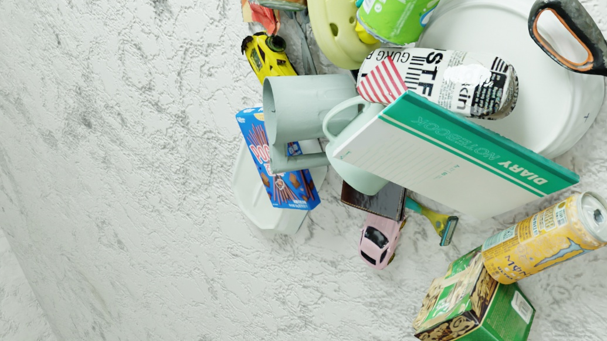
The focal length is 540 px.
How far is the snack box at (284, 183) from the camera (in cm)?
77.1
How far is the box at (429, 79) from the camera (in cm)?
54.2
